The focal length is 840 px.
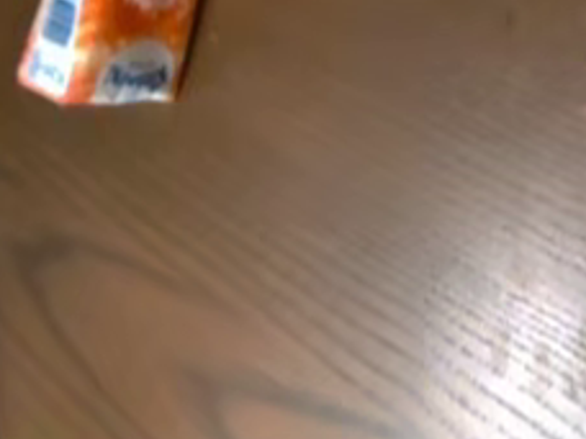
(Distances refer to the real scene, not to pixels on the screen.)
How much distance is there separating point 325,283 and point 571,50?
0.121 meters

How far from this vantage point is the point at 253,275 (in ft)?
1.053

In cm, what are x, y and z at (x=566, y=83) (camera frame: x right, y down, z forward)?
(8.1, -4.0, 23.6)

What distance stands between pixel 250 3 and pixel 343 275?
0.336 ft

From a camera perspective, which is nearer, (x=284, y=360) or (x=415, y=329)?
(x=415, y=329)

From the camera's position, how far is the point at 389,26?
26.9 cm

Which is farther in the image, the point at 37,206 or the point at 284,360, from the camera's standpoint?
the point at 37,206

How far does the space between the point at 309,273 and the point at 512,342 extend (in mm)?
80

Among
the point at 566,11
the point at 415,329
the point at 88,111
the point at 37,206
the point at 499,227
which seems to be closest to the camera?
the point at 566,11

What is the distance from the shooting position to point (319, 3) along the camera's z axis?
0.929 ft

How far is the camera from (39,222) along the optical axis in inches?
15.32

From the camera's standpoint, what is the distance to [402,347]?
0.938ft

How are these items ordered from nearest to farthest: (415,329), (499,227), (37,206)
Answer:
(499,227)
(415,329)
(37,206)

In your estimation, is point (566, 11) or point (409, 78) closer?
point (566, 11)

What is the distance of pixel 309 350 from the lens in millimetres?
310

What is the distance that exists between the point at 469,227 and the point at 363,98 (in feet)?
0.184

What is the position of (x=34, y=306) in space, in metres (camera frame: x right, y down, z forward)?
(-0.115, 0.039, 0.402)

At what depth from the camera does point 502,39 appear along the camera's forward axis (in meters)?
0.246

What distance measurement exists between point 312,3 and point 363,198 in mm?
69

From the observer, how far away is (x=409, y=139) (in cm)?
27.1

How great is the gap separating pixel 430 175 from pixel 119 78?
114 mm

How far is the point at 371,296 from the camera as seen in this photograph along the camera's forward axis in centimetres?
29.0

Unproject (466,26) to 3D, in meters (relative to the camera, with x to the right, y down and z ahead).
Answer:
(0.054, -0.060, 0.252)
